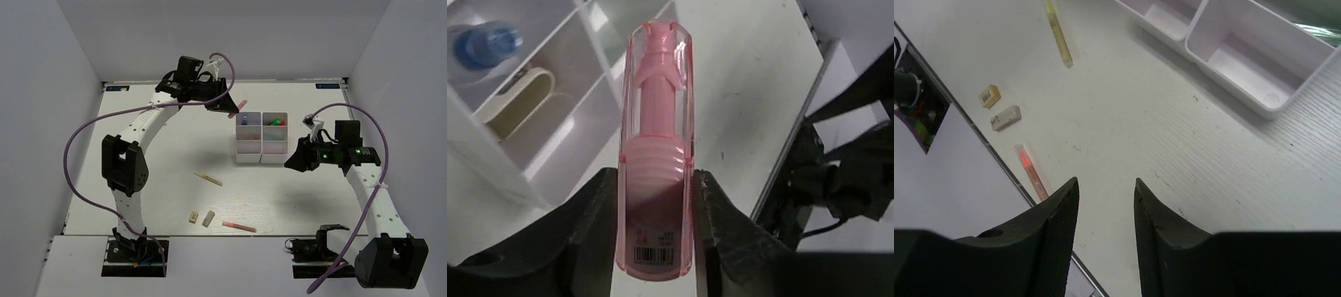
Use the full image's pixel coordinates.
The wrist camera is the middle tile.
- Any idea how wide the pastel pink marker at (653,151) is in mm? Return JSON.
- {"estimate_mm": 25}
- The length of the pastel pink marker at (653,151) is what in mm? Return JSON.
- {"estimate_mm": 85}
